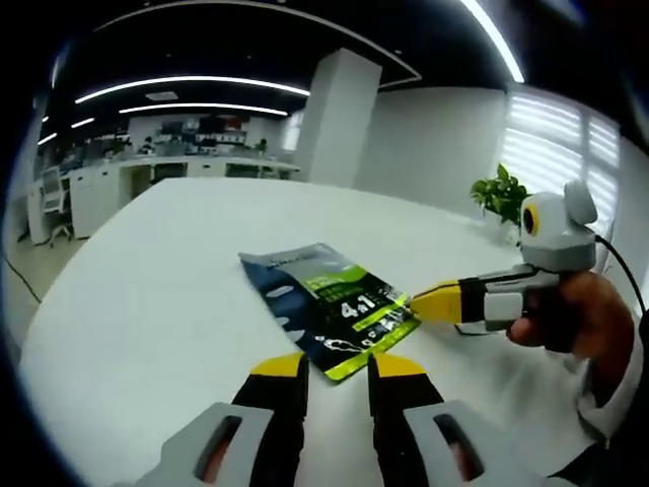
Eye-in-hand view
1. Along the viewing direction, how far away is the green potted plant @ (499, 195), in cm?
75.0 cm
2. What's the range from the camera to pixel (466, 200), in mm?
2220 mm
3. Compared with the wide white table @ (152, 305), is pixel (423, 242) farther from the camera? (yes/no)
yes
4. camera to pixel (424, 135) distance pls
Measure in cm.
257.4 cm
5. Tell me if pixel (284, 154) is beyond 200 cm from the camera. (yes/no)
yes
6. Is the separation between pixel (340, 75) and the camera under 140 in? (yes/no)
yes
